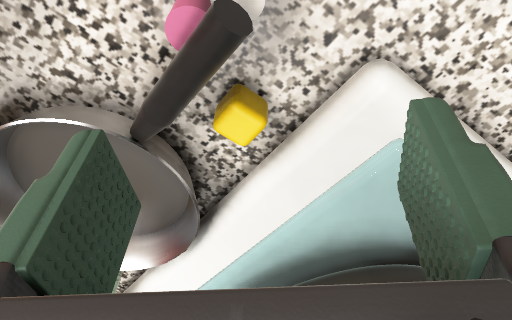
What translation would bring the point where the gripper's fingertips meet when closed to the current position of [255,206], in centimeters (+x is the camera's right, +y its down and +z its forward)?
(-0.1, 3.7, 17.8)

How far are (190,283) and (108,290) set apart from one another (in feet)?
0.943

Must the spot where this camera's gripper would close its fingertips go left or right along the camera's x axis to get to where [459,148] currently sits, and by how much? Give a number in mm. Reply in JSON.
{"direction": "right", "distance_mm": 49}

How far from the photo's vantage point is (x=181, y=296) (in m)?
0.068

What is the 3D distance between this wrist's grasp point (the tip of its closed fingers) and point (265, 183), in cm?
16.4

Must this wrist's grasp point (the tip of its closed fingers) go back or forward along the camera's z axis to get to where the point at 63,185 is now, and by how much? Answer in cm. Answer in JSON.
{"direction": "back", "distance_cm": 2.5}

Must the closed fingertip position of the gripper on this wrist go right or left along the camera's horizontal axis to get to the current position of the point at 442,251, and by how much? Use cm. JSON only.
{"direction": "right", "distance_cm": 4.5}

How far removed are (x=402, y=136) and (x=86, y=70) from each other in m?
0.219

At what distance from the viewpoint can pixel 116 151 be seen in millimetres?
310

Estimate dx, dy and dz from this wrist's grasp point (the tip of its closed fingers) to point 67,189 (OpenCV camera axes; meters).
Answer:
(-0.051, 0.008, -0.027)

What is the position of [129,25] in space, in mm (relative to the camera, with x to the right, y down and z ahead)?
(-80, -85, 244)

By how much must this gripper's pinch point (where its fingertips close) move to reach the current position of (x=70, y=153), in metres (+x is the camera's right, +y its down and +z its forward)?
(-0.056, -0.002, -0.016)

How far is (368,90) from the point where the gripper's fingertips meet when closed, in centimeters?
13.3

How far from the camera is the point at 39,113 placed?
0.877 ft

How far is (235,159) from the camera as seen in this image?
12.48 inches

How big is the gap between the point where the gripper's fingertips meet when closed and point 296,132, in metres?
0.150

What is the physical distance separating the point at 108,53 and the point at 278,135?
0.436 ft

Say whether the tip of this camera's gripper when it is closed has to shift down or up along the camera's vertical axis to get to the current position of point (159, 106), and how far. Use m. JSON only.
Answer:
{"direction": "up", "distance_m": 0.030}

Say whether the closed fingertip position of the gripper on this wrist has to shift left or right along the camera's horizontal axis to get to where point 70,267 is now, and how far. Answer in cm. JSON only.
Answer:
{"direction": "left", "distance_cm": 4.9}

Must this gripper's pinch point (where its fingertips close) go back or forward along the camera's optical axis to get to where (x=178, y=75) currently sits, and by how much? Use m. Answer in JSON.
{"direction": "forward", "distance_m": 0.070}
